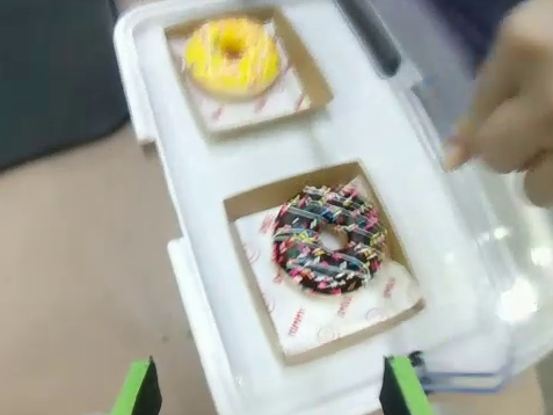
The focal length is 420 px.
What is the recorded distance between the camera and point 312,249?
1.045 ft

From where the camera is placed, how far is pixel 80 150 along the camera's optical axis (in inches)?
14.51

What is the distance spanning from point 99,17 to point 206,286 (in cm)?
34.7

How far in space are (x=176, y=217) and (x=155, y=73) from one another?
15.8cm

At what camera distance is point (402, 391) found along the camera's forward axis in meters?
0.108

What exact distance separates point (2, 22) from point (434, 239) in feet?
1.878

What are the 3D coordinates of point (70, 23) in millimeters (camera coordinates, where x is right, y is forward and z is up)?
(-244, 428, 227)

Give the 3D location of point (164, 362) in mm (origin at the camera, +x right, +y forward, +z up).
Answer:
(-90, 312, -124)

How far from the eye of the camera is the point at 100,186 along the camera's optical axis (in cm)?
35.9

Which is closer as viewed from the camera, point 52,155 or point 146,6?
point 52,155

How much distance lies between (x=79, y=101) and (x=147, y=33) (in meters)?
0.107

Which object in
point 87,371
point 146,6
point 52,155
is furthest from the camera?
point 146,6

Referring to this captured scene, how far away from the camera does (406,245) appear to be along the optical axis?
1.232 feet

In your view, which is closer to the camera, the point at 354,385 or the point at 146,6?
the point at 354,385

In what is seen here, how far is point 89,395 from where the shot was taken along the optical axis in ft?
0.957

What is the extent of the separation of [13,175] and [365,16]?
0.342 meters

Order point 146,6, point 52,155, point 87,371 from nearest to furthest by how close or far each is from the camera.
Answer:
1. point 87,371
2. point 52,155
3. point 146,6

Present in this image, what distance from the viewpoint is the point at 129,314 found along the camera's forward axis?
1.055 feet

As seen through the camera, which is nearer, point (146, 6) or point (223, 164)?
point (223, 164)

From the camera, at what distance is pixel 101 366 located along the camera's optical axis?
30.3 centimetres

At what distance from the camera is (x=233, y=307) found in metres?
0.332

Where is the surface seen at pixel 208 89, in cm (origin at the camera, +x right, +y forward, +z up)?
(-6.4, 38.7, 11.3)

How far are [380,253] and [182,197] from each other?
17.4cm
